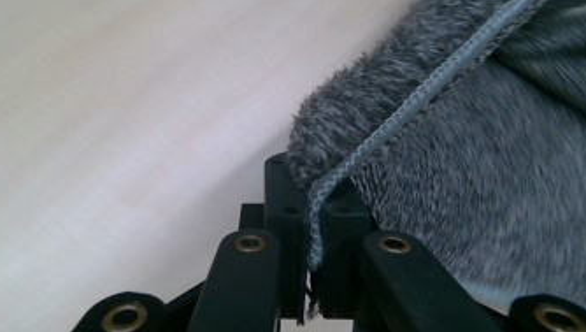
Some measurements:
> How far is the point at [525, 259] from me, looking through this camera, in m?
0.182 m
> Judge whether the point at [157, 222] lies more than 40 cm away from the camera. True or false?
false
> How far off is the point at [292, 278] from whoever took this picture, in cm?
8.4 cm
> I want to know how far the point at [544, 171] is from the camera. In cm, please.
20.1 cm
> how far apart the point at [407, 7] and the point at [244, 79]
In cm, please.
11.7 cm
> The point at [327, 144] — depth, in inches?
3.9 in
